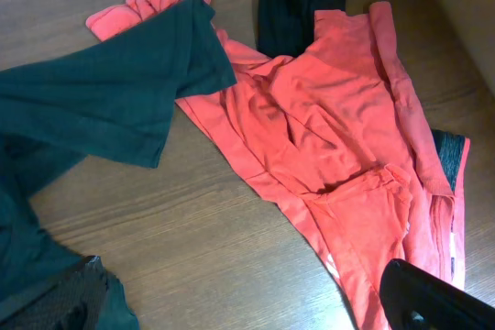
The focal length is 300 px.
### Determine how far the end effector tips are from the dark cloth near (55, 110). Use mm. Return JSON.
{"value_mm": 407}

